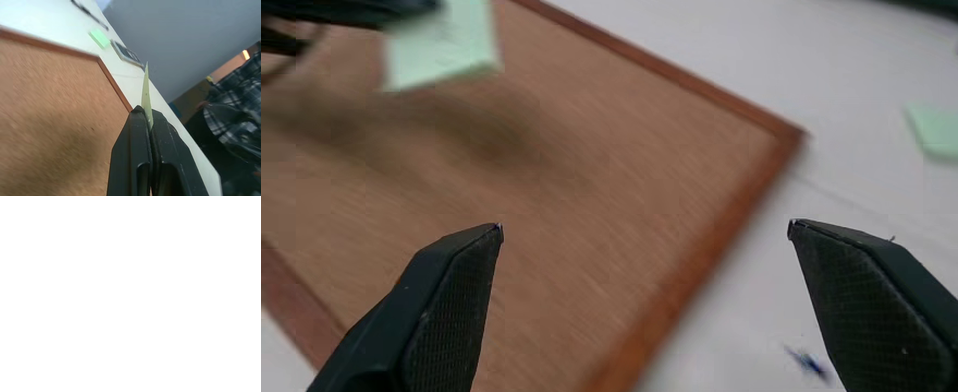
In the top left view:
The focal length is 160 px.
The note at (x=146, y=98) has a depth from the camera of 9.1 cm.
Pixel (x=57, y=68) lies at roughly 20.7 cm from the camera.
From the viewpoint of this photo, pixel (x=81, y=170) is 14.5 cm away.
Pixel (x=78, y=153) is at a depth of 15.3 cm.
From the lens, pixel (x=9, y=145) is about 11.3 cm away.
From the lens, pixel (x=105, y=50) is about 42.7 cm away.
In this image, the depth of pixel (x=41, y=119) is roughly 14.5 cm.
